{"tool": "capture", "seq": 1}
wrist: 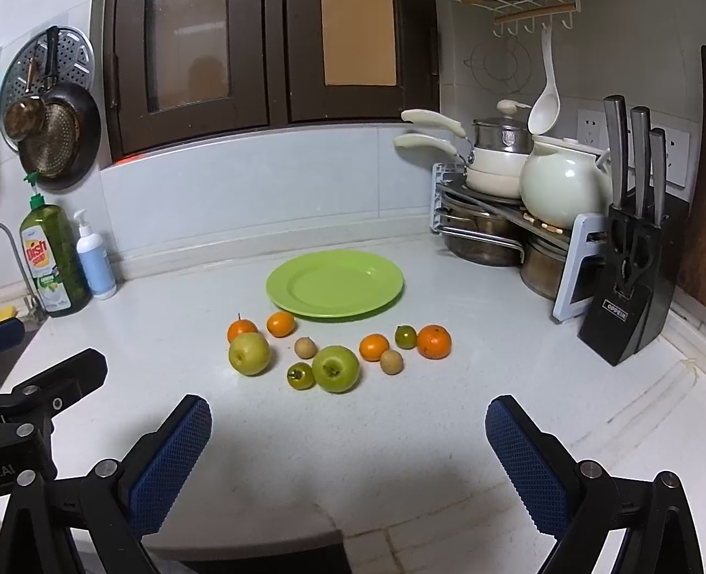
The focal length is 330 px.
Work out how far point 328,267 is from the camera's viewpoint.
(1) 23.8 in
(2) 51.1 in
(1)
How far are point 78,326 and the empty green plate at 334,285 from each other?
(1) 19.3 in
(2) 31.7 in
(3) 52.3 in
(1)
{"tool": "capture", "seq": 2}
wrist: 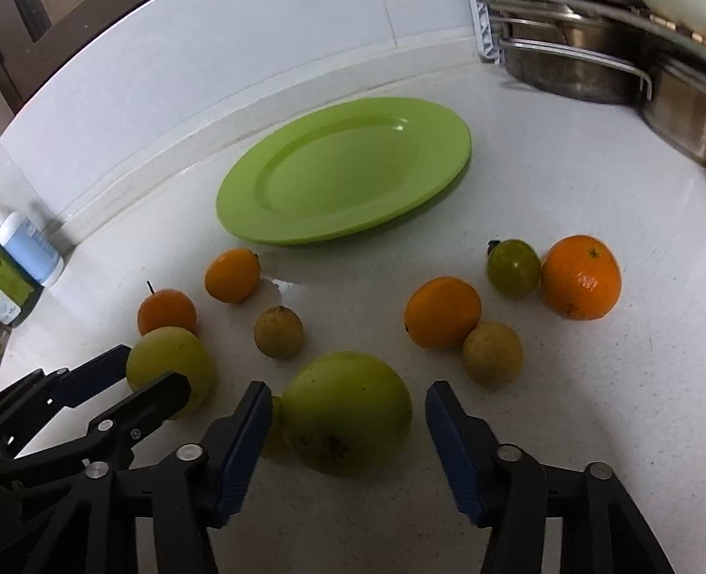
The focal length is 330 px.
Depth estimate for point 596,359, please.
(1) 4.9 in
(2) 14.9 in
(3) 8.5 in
(1)
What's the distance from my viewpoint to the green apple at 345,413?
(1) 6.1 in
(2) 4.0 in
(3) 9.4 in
(2)
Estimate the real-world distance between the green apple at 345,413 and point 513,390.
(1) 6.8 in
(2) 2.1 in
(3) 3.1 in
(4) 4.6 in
(3)
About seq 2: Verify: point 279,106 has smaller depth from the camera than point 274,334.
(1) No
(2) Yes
(1)
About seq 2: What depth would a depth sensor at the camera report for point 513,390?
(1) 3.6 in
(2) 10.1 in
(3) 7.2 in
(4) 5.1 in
(4)
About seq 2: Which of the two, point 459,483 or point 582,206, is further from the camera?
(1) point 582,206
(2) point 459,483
(1)
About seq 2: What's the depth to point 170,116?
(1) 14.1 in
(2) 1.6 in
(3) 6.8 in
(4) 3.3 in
(1)
